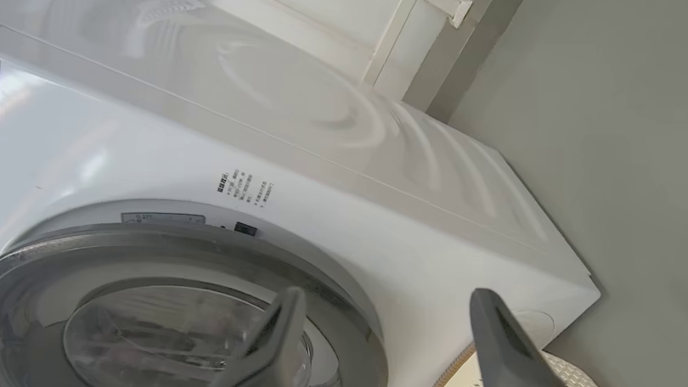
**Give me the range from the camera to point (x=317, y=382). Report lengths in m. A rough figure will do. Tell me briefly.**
Around 0.54 metres.

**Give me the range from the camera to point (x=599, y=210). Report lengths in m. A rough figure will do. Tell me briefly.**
Around 0.62 metres.

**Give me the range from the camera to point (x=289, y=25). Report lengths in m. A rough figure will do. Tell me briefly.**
Around 1.36 metres.

